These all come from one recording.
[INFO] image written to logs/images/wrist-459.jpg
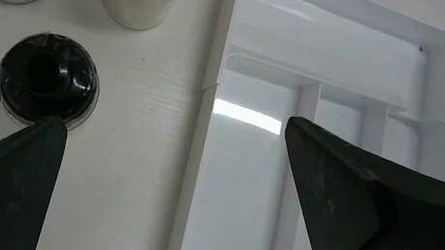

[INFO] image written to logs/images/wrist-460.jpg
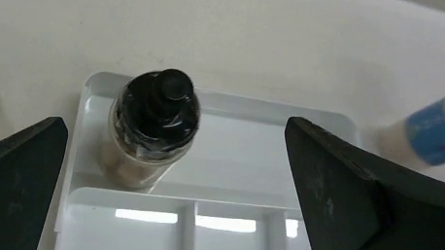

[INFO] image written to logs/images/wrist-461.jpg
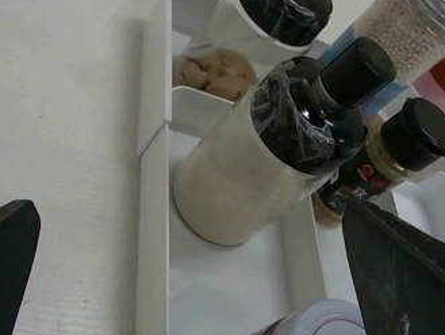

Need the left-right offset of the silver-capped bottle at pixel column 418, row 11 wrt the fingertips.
13.3 centimetres to the right, more or less.
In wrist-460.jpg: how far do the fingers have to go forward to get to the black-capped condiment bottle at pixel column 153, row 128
5.0 centimetres ahead.
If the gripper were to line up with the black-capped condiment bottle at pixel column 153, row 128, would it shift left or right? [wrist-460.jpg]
Left for the black-capped condiment bottle at pixel column 153, row 128.
